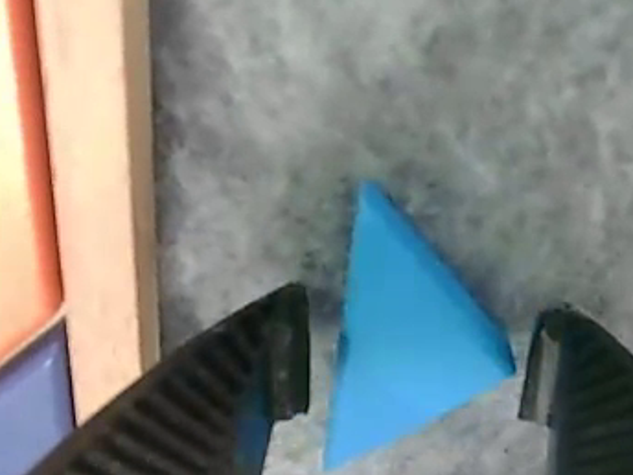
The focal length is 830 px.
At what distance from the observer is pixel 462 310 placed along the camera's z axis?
11.5cm

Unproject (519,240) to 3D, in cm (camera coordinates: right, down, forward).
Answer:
(2.9, 0.0, 11.5)

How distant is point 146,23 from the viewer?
10.3cm

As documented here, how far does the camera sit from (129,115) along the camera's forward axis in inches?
4.03

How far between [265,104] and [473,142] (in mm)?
28

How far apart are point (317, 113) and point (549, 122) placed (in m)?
0.030

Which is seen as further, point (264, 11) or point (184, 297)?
point (184, 297)

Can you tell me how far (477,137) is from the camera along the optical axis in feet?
0.354

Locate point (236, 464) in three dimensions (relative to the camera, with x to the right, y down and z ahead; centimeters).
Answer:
(-0.9, 2.6, 9.8)

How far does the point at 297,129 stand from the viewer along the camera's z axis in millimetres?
110

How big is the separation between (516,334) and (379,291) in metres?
0.024

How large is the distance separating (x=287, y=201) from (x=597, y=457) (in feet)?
0.169

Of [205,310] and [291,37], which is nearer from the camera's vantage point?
[291,37]

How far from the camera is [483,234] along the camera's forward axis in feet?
0.378

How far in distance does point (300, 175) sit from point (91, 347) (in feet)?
0.126

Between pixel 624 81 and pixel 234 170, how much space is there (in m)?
0.053

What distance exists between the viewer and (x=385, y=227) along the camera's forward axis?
11.1 centimetres

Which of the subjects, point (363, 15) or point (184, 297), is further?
point (184, 297)

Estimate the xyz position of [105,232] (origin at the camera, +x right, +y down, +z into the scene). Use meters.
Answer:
(-0.027, -0.001, 0.111)

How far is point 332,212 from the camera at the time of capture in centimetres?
11.6

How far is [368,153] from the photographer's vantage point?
11.1 cm
